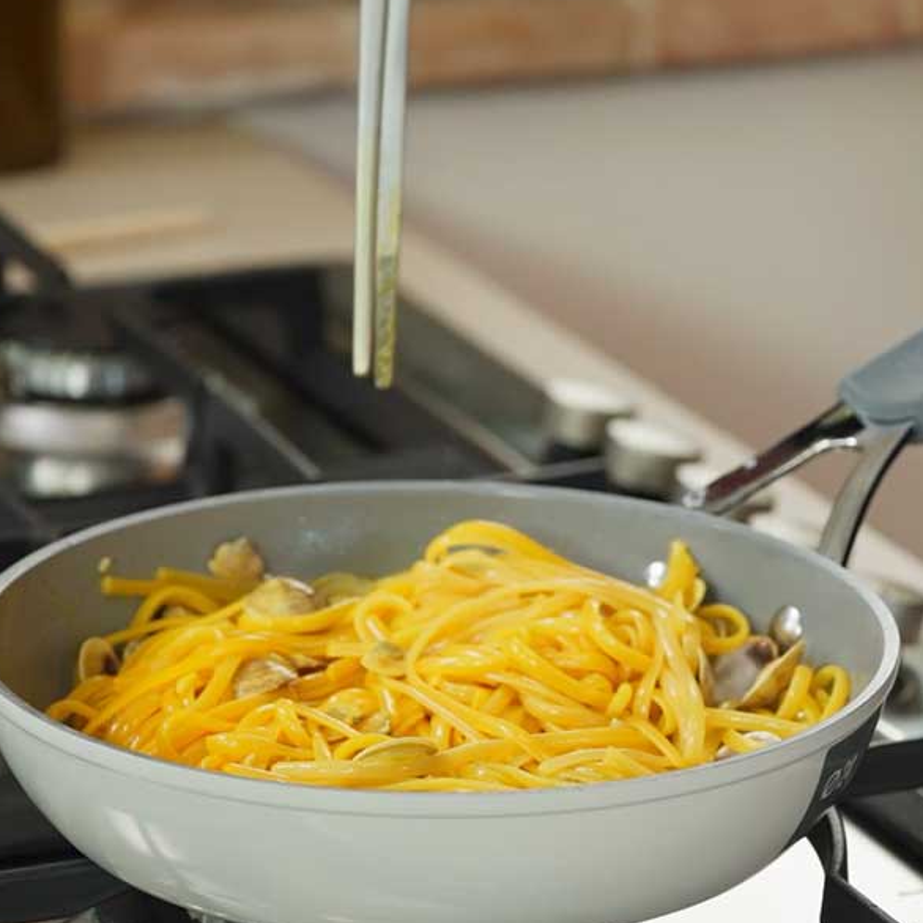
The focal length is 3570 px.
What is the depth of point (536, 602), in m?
1.070
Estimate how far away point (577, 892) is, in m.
0.936
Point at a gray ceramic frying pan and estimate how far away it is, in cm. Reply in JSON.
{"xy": [512, 830], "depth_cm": 91.6}
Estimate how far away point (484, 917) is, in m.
0.934
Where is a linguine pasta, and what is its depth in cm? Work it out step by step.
Location: (438, 673)
Edges: (79, 667), (848, 679)
Span in pixels = sqrt((848 - 79)^2 + (679 - 667)^2) = 769 px
True span ≈ 22.5 cm
Depth = focal length * true span / span in pixels = 3570 * 22.5 / 769 = 104.5 cm
